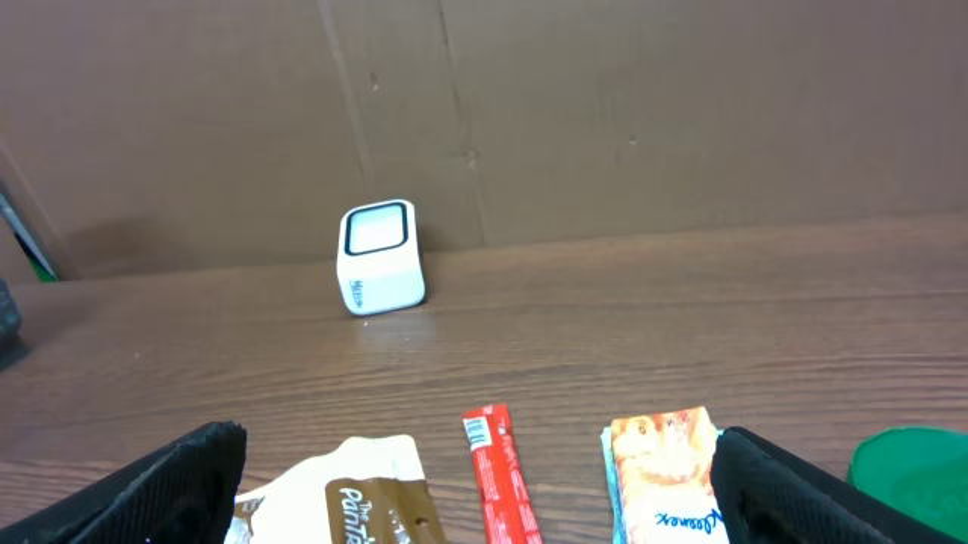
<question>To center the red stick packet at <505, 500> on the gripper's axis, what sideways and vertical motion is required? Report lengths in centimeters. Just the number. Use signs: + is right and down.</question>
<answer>(1.4, 16.9)</answer>
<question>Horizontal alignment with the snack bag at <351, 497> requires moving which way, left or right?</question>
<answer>left</answer>
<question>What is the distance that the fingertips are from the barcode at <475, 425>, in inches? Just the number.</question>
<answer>10.1</answer>
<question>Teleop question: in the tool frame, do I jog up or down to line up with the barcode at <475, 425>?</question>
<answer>down</answer>
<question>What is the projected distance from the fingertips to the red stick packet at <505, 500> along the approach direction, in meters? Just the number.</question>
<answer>0.131</answer>
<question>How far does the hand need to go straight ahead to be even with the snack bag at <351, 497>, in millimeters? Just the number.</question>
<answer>131</answer>
